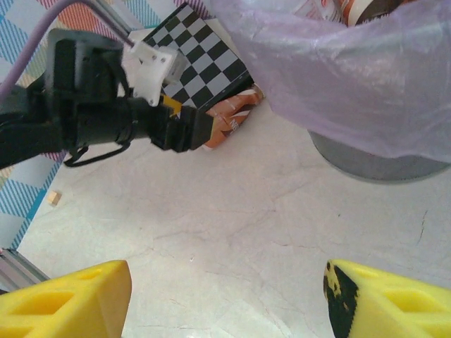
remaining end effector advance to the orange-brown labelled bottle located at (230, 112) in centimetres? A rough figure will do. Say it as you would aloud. Forty-one centimetres.
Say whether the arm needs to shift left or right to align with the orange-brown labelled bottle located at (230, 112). Right.
